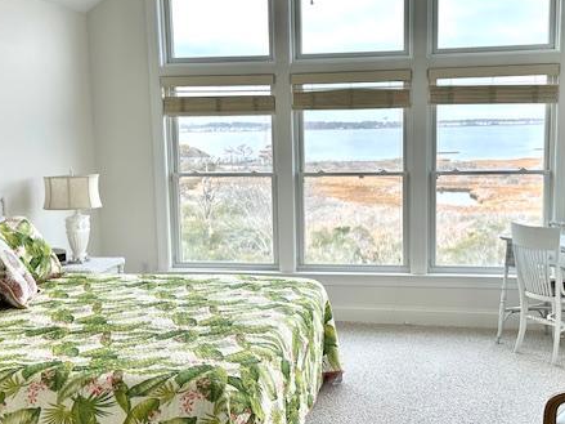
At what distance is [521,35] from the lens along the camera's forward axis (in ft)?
16.8

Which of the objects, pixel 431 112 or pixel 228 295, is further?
pixel 431 112

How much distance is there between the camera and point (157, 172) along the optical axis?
5.79 m

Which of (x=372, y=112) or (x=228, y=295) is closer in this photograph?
(x=228, y=295)

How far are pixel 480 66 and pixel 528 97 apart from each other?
407 mm

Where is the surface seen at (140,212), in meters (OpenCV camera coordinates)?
(-1.15, 0.00, 5.87)

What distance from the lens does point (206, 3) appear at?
5.66 meters

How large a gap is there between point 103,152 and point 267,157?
1.33m

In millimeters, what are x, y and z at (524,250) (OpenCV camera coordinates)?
(1544, 246, 4511)

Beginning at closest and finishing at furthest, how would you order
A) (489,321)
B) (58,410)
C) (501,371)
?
1. (58,410)
2. (501,371)
3. (489,321)

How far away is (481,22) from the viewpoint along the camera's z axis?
518 cm

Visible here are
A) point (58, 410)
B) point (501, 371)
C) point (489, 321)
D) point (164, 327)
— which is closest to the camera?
point (58, 410)

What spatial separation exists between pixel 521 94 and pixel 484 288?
4.73 feet

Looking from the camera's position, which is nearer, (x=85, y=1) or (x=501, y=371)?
(x=501, y=371)

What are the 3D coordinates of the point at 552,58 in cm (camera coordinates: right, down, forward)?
(193, -109, 504)

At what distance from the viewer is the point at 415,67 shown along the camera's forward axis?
5273 millimetres

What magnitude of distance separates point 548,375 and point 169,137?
11.1 feet

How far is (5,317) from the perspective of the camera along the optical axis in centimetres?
346

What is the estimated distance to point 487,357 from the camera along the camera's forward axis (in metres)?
4.62

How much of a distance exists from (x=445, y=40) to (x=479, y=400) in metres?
2.67

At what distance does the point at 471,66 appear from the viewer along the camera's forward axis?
516 centimetres

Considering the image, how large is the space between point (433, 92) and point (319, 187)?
3.76 ft

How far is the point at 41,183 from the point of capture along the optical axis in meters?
5.12
